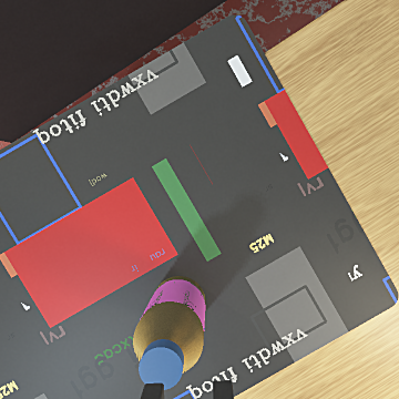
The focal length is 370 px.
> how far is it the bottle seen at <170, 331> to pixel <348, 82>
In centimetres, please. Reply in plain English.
distance from the bottle seen at <170, 331> to pixel <348, 82> is roughly 30.2 cm
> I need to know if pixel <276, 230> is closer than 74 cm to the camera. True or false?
True
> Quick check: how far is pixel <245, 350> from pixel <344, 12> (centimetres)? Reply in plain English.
Straight-line distance, pixel <245, 350> to pixel <344, 12>: 37.0 cm.
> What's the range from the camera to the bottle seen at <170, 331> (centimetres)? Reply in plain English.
The range from the camera to the bottle seen at <170, 331> is 27.8 cm.
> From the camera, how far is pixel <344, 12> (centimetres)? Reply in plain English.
The camera sees pixel <344, 12> at a depth of 38.2 cm.
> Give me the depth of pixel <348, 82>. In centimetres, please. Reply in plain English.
Looking through the camera, pixel <348, 82> is about 38.5 cm away.
